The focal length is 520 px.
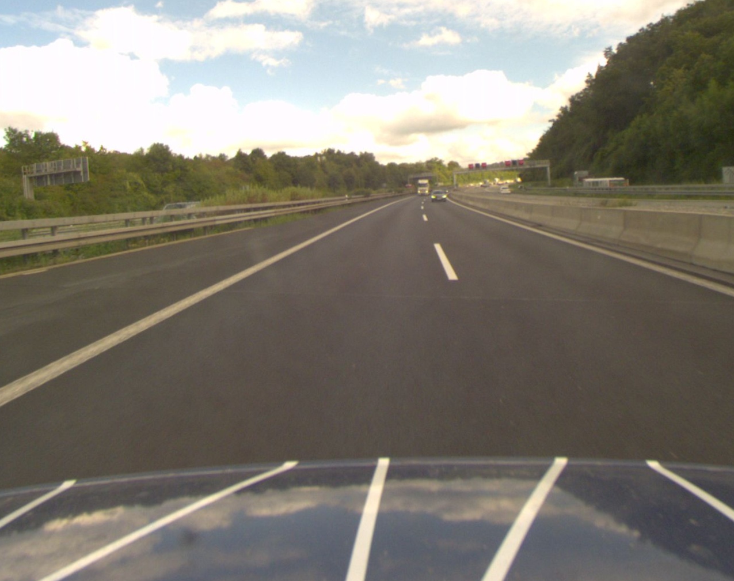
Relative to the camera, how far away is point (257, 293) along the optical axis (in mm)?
9025

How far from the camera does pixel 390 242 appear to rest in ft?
53.7

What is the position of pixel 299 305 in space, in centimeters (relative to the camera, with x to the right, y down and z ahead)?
(-98, 16, 797)

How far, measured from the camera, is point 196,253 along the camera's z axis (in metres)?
15.2

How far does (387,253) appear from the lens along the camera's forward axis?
13332 millimetres

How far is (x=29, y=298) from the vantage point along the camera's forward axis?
30.1ft

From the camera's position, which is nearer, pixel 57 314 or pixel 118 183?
pixel 57 314

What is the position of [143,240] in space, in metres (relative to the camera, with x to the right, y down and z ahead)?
(-7.02, -1.67, 16.74)

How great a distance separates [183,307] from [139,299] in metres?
1.20

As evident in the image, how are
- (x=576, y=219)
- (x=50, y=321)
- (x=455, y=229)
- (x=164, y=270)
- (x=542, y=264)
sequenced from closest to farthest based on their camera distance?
1. (x=50, y=321)
2. (x=542, y=264)
3. (x=164, y=270)
4. (x=576, y=219)
5. (x=455, y=229)

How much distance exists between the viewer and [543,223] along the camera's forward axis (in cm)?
2051

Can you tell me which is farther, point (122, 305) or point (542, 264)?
point (542, 264)

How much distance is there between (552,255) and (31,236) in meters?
12.2

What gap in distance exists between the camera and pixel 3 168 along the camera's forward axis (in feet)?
217

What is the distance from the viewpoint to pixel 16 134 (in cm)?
6498

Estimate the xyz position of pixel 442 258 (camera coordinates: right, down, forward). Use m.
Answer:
(1.81, -0.82, 12.38)

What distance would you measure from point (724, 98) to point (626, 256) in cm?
7037

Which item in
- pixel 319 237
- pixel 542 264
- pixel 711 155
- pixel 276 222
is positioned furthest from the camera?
pixel 711 155

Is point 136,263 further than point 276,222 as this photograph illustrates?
No

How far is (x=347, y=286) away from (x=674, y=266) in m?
6.32

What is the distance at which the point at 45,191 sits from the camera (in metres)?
63.1

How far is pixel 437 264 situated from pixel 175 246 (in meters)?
9.51

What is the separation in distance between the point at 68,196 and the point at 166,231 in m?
58.9
